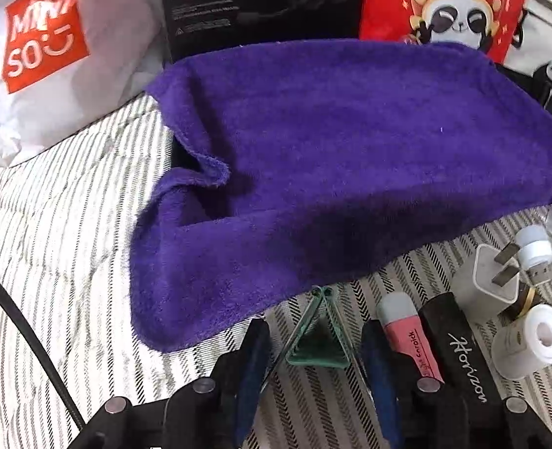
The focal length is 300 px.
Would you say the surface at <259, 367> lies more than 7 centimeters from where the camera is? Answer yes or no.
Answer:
yes
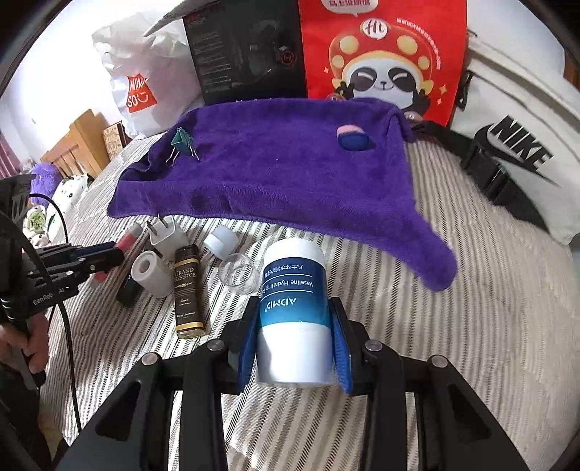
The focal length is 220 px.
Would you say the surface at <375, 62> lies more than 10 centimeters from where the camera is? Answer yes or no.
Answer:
yes
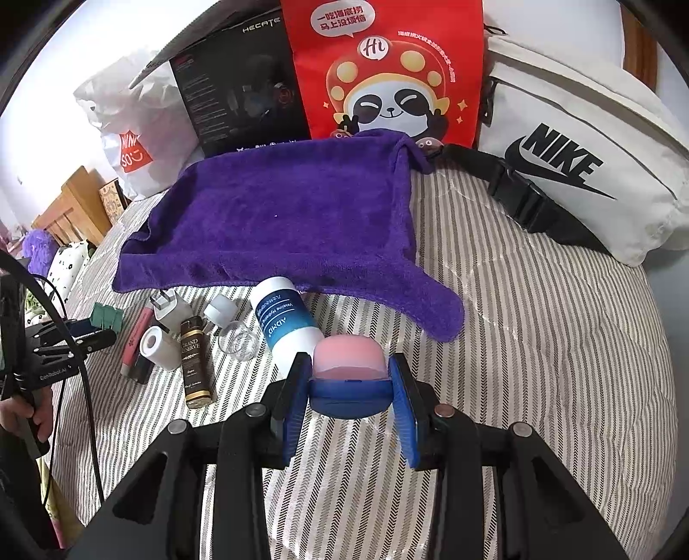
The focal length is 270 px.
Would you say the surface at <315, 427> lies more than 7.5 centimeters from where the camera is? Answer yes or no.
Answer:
yes
